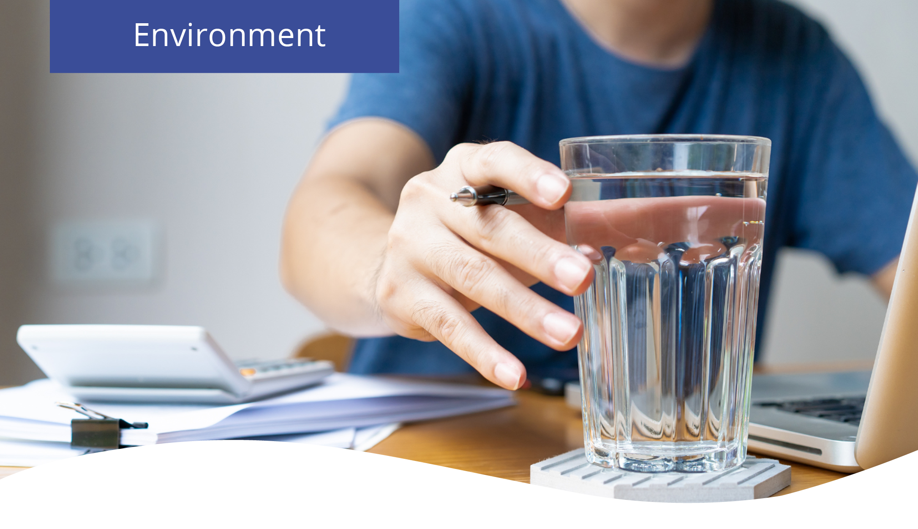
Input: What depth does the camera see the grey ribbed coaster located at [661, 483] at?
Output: 39.4 centimeters, roughly.
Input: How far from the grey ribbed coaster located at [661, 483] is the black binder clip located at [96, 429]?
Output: Roughly 26.7 centimeters in a straight line.
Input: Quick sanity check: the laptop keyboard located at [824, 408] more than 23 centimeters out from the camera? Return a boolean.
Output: true
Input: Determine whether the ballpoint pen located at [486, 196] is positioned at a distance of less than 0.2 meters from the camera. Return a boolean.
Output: false
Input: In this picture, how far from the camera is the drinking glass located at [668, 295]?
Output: 42.1 centimeters or so.
